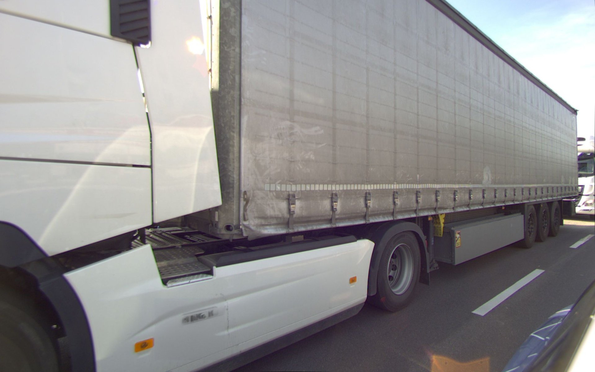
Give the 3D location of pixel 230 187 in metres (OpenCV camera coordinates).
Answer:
(-0.47, 0.04, 2.27)

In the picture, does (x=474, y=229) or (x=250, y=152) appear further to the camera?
(x=474, y=229)

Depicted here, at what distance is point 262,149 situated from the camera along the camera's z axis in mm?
2372

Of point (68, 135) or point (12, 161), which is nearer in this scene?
point (12, 161)

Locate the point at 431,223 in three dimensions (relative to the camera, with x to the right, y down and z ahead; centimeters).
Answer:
(210, 60, 468)

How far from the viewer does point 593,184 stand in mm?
12729

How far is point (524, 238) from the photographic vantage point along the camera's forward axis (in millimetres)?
7137

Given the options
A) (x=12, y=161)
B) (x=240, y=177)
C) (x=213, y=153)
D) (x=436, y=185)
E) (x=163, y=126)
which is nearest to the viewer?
(x=12, y=161)

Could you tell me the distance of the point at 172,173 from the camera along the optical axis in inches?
78.0

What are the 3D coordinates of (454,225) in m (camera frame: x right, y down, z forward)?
(2.74, 0.71, 5.24)

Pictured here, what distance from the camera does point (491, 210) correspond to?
22.8 feet

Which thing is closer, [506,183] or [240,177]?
[240,177]

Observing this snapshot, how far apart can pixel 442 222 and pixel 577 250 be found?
4.11 m

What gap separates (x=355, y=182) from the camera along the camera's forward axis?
3002mm

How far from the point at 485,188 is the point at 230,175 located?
15.4 feet

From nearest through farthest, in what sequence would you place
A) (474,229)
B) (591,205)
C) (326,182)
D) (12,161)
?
1. (12,161)
2. (326,182)
3. (474,229)
4. (591,205)

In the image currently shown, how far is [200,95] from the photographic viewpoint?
2047 mm

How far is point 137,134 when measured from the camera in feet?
6.08

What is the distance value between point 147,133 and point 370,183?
2.10 metres

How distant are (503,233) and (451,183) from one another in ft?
8.05

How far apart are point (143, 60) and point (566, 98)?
1188 centimetres

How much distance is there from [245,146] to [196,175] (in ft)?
1.48

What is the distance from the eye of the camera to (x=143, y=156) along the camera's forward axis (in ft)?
6.20
